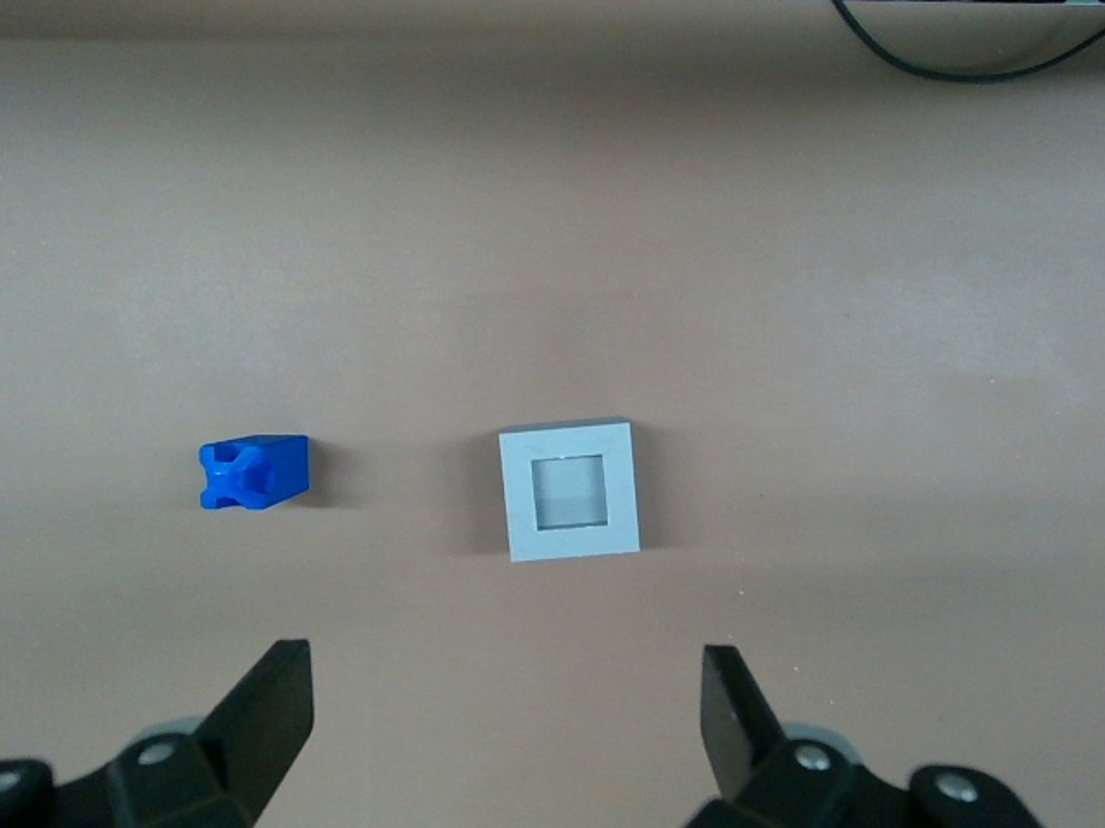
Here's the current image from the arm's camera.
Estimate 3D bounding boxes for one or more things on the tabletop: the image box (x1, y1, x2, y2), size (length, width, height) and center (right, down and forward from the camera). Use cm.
blue plastic block: [199, 435, 309, 509], [5.1, 4.8, 9.4], [-21.7, 3.9, 49.4] cm

